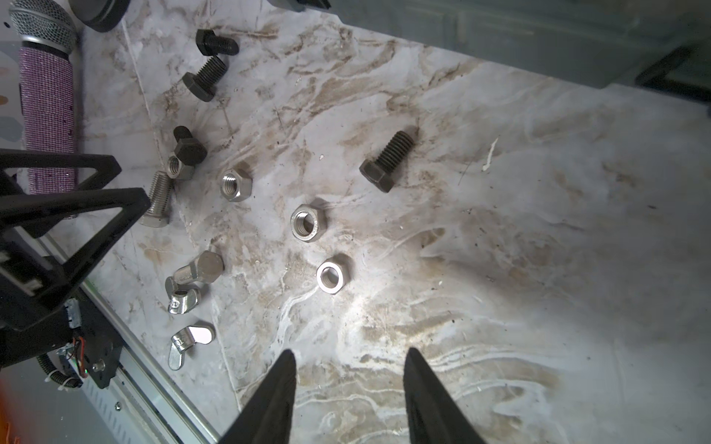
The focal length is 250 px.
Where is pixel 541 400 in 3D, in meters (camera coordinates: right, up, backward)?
(0.106, -0.093, -0.138)

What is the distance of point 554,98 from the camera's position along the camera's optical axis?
0.428 ft

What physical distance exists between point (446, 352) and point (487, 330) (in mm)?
28

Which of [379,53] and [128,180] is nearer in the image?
[379,53]

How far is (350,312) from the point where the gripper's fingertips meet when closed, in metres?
0.09

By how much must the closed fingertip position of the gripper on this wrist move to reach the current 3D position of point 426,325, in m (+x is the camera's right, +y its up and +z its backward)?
(0.048, -0.012, -0.065)

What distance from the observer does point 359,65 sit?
171 millimetres

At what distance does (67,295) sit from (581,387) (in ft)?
0.97

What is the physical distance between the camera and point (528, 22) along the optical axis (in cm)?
10.0

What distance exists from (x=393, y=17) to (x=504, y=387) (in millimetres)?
207

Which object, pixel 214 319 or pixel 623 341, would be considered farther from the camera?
pixel 214 319

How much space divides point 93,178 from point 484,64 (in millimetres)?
304

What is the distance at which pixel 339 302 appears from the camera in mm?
184

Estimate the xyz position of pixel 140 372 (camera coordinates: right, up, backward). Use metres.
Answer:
(-0.241, -0.163, -0.285)

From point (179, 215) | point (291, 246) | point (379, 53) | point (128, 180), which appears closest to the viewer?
point (379, 53)

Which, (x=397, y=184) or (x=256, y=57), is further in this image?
(x=256, y=57)

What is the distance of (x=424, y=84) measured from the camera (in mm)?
155

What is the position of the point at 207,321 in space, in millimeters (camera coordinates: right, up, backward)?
(-138, -91, -240)

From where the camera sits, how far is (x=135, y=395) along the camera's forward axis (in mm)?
291

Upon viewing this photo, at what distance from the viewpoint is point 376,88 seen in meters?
0.17

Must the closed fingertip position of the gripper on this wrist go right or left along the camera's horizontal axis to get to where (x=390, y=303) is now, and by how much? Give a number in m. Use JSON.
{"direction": "right", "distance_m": 0.027}

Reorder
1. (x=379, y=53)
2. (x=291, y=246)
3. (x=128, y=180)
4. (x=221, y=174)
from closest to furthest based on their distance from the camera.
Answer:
(x=379, y=53), (x=291, y=246), (x=221, y=174), (x=128, y=180)

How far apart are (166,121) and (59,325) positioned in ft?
0.91

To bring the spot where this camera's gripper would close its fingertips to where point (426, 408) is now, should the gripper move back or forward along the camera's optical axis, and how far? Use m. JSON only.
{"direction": "back", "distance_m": 0.025}

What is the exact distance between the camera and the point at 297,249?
19.7 centimetres

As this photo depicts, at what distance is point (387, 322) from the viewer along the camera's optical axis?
17.0 centimetres

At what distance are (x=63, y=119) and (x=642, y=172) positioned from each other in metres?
0.53
